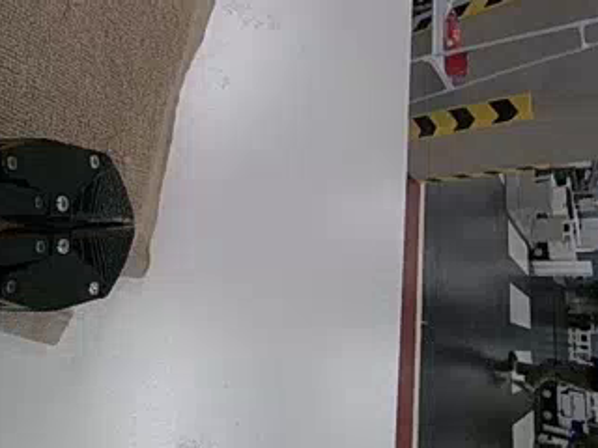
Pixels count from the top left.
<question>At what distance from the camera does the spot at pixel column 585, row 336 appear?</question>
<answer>roughly 1209.5 centimeters</answer>
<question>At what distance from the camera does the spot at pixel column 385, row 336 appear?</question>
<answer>roughly 47.7 centimeters</answer>
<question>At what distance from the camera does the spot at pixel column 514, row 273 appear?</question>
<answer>roughly 644.5 centimeters</answer>
